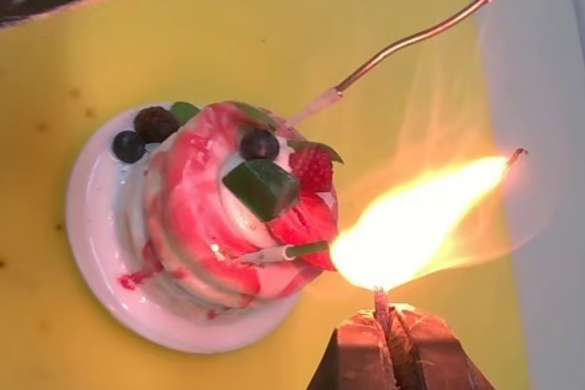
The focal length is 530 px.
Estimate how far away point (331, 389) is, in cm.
7.3
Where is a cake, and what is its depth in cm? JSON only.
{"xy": [231, 186], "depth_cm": 19.0}
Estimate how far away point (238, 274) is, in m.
0.20
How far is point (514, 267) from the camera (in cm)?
46.0
